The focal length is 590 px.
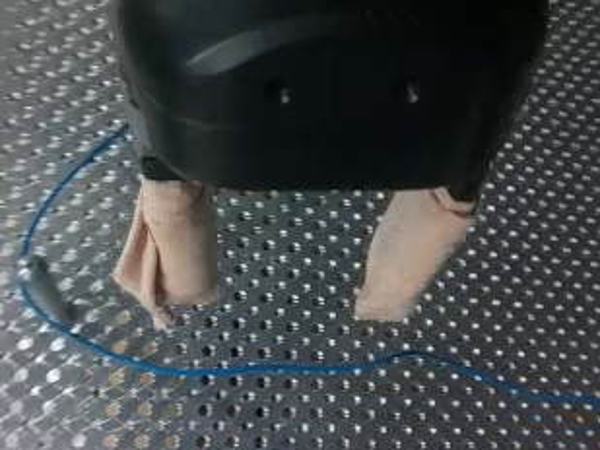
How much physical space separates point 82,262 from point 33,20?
7.33 inches

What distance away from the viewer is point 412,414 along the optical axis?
0.443m

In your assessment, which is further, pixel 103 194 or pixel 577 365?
pixel 577 365

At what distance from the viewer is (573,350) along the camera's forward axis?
494 millimetres

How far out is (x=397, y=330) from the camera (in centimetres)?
45.2

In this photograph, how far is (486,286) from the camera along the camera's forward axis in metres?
0.486

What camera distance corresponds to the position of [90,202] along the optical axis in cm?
40.7

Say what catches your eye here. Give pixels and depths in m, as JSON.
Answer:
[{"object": "short dark post", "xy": [43, 289], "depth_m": 0.262}, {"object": "perforated table", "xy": [525, 286], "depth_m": 0.497}]

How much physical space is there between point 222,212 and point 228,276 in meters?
0.049

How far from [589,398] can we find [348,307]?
215 millimetres

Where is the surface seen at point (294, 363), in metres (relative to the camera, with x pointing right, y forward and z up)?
(-0.004, 0.421, -0.100)

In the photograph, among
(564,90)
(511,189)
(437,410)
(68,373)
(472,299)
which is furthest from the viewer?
(564,90)

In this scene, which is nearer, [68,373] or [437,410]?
[68,373]

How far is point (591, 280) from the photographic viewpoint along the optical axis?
1.696 ft

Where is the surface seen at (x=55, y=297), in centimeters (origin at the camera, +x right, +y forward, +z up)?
(-12.8, 30.1, -3.8)

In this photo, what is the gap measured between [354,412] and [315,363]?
4.4cm

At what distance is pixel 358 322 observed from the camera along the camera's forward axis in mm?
444

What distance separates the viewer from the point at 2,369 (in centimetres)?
36.3
